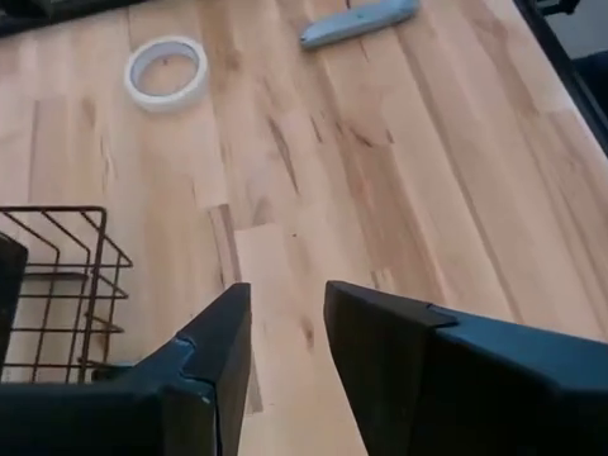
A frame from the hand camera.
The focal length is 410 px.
Q1. Estimate the white tape roll's real width, not how big it looks in the image. A rough figure will do.
A1. 98 mm

